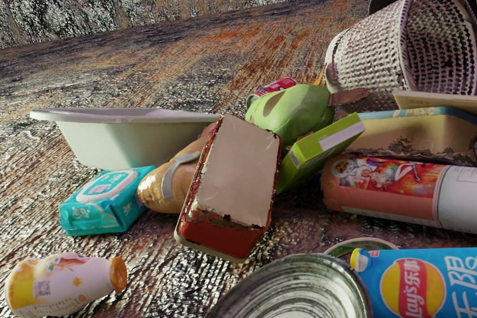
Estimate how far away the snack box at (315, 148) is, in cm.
63.1
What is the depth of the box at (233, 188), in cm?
58.2
